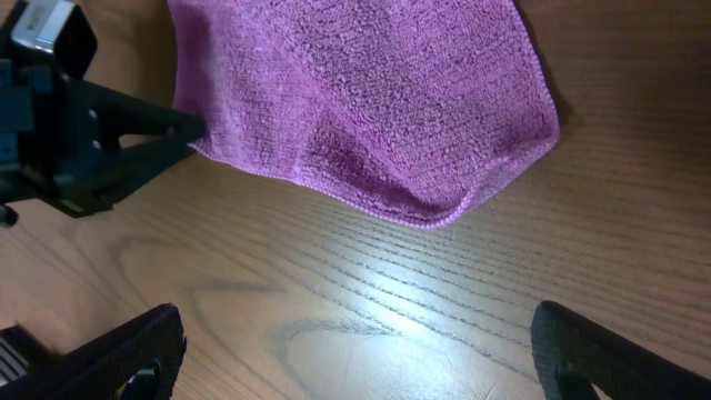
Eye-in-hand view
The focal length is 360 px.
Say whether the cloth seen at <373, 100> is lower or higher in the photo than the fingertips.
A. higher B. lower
A
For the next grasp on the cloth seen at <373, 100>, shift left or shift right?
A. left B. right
B
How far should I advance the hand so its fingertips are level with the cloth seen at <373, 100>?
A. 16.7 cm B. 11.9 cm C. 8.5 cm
B
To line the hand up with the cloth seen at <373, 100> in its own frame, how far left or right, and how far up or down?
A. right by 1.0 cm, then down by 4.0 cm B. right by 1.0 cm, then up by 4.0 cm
B
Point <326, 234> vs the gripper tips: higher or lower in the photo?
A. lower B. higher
B
